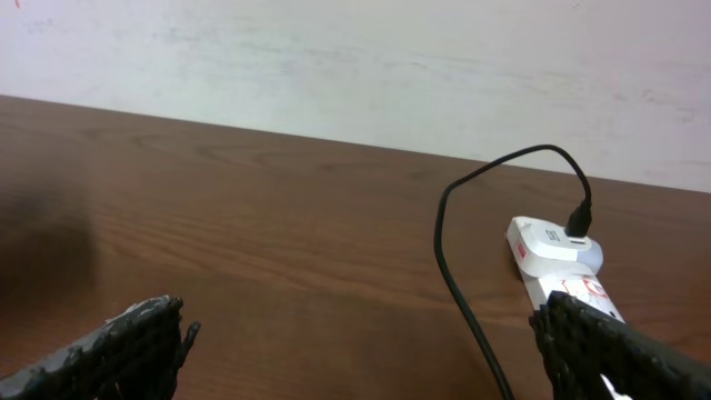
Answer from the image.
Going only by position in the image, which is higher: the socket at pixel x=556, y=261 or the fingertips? the socket at pixel x=556, y=261
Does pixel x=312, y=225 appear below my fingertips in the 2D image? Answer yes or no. no
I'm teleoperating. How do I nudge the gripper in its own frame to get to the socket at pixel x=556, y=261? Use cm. right by 17.9 cm; down by 11.1 cm; forward by 19.5 cm
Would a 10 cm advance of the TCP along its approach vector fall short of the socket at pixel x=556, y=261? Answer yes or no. yes
